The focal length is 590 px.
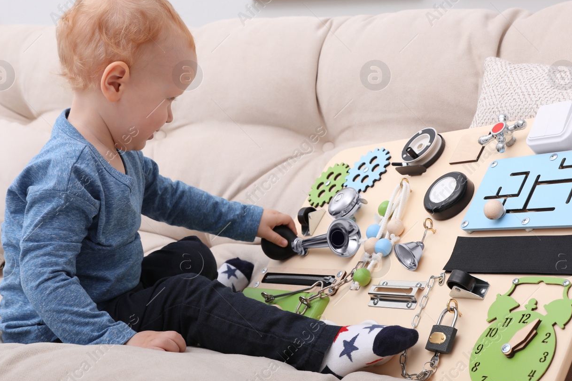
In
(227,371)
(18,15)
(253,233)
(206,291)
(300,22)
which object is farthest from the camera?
(18,15)

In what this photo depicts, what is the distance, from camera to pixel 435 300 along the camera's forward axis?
0.79 meters

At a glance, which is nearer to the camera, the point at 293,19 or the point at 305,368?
the point at 305,368

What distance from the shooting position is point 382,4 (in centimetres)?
154

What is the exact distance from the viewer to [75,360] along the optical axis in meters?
0.60

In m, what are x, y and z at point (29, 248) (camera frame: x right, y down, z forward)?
(-0.34, 0.08, 0.78)

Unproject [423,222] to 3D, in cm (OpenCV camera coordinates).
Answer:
(21, 5, 91)

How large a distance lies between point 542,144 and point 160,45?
22.5 inches

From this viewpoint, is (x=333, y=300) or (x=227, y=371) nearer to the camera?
(x=227, y=371)

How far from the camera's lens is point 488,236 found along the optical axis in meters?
0.81

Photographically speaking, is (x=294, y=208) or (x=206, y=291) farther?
(x=294, y=208)

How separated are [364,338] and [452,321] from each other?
0.12 meters

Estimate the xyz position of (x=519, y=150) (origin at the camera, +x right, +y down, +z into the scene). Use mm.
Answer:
(344, -59, 875)

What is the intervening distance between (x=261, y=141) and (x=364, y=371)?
72 centimetres

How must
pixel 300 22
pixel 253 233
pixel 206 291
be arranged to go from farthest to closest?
pixel 300 22
pixel 253 233
pixel 206 291

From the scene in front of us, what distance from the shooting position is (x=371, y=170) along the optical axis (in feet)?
3.53

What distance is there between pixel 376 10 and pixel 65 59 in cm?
90

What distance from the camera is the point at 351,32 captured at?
129cm

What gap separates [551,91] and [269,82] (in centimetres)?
60

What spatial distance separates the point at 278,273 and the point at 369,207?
0.19 metres

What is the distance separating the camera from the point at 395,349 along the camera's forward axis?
71cm

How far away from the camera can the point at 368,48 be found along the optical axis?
1234 mm

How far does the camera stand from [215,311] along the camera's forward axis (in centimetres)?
82
